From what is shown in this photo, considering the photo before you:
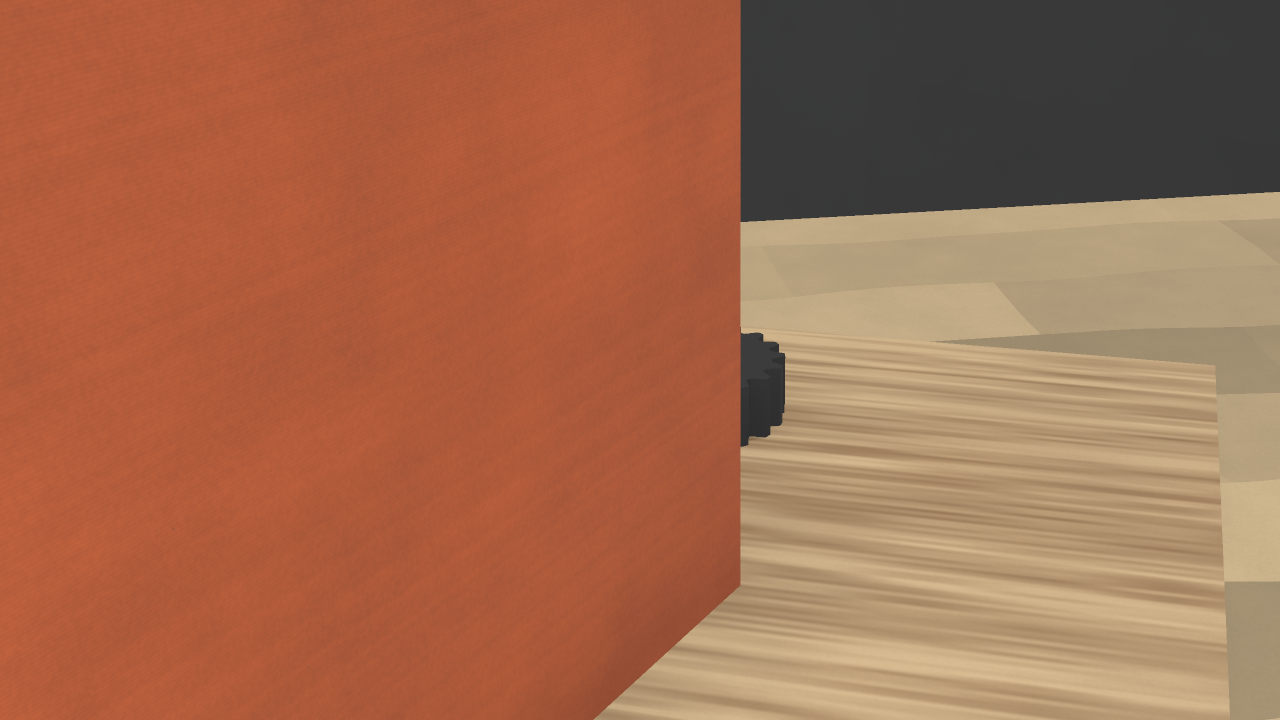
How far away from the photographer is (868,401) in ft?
1.48

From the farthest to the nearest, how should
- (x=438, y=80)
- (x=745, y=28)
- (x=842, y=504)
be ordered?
(x=745, y=28) > (x=842, y=504) > (x=438, y=80)

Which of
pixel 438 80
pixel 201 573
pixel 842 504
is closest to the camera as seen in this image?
pixel 201 573

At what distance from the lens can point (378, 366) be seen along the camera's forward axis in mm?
246

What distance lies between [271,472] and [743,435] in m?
0.21

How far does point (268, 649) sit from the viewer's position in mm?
237

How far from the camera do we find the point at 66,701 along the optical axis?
0.678 feet

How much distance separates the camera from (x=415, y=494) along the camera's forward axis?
0.851ft

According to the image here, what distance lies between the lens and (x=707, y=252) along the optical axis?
32.5cm

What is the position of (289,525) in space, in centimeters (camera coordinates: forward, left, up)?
(23.6, 4.7, -2.2)

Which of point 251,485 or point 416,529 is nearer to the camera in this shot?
point 251,485

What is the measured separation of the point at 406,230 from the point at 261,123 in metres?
0.03

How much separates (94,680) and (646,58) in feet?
0.46

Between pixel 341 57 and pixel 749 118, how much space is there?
68.0cm

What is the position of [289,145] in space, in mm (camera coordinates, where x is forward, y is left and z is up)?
(222, 45, 27)

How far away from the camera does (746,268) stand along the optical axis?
0.55 metres

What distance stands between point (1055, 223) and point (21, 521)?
44.6 cm

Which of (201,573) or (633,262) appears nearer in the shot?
(201,573)

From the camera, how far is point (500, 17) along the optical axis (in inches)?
10.08

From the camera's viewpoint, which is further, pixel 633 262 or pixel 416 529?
pixel 633 262

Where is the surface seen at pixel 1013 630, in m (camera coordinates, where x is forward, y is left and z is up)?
(0.345, -0.074, -0.054)

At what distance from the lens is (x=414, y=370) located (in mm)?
254

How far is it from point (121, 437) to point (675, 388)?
135 mm
